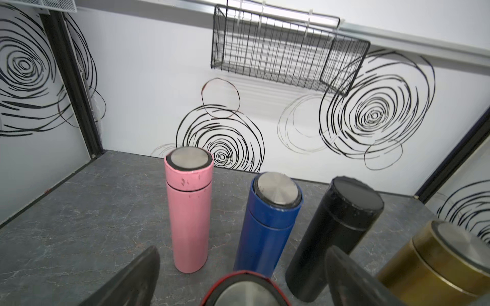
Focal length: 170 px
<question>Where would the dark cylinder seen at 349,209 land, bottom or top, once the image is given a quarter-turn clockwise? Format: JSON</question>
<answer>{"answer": "bottom"}</answer>
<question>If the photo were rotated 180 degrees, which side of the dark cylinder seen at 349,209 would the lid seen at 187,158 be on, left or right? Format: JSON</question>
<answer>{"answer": "right"}</answer>
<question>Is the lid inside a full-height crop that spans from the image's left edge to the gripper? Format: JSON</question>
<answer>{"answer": "yes"}</answer>
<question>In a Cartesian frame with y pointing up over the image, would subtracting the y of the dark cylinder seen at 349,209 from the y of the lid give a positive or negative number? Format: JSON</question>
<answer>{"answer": "positive"}</answer>
